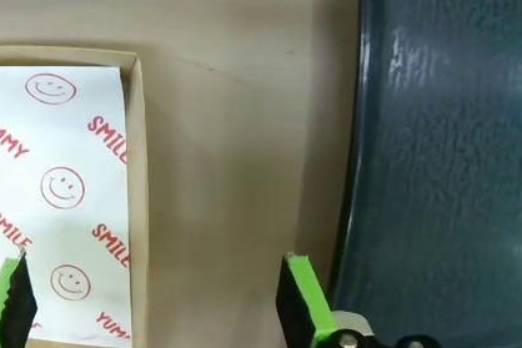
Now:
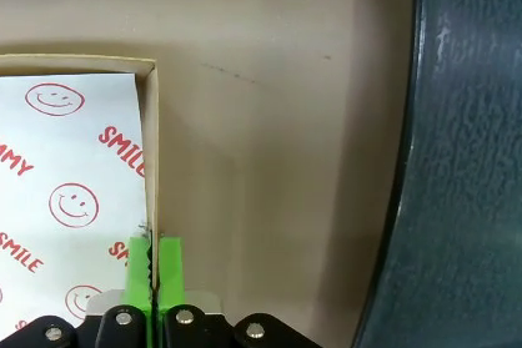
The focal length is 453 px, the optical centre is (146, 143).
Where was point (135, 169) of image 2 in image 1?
[118, 156]
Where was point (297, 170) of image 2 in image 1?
[267, 156]
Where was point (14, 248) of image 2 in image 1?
[6, 227]
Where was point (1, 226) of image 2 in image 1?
out of view
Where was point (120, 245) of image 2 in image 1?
[102, 227]
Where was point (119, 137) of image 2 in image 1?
[105, 126]
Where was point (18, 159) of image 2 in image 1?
[15, 142]
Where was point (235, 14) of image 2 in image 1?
[209, 16]
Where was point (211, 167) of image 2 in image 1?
[189, 153]
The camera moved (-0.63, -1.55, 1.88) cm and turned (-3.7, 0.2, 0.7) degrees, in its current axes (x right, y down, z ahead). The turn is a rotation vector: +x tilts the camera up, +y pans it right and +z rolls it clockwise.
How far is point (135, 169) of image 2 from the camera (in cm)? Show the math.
Match in image 1: (118, 156)
Lens distortion: small
Corrected for the turn = (118, 156) rotated by (3.7, -0.2, -0.7) degrees = (116, 127)
Shift in y = 127 − 169 = -42 px
Pixels from centre = 127 − 143 = -16 px
Depth = (focal length × move down − pixels from centre × move ahead) ÷ shift = (453 × (-1.55) − (-16) × 1.88) ÷ (-42) = (-702.15 − (-30.08)) ÷ (-42) = -672.07 ÷ (-42) = 16.0 cm
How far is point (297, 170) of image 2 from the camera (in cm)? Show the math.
Match in image 1: (267, 156)
Lens distortion: too large to triangulate
Depth by eye ≈ 14.8 cm
